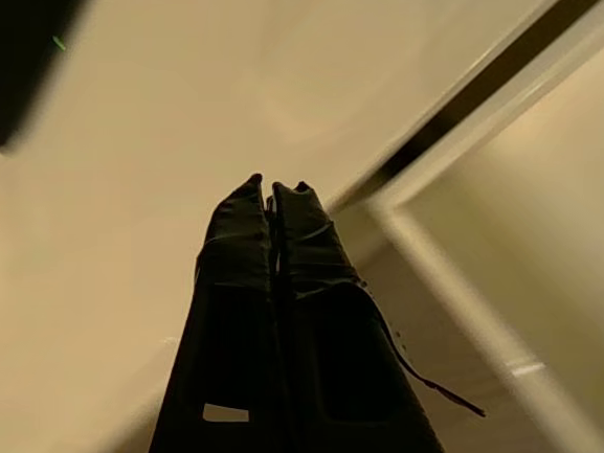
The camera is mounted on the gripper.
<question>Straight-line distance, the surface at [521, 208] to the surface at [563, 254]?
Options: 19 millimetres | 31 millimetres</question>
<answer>31 millimetres</answer>
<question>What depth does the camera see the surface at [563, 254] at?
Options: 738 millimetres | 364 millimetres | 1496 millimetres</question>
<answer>364 millimetres</answer>
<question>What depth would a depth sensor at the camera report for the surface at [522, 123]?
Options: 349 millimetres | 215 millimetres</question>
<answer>349 millimetres</answer>
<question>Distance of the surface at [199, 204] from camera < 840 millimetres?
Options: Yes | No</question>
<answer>Yes</answer>
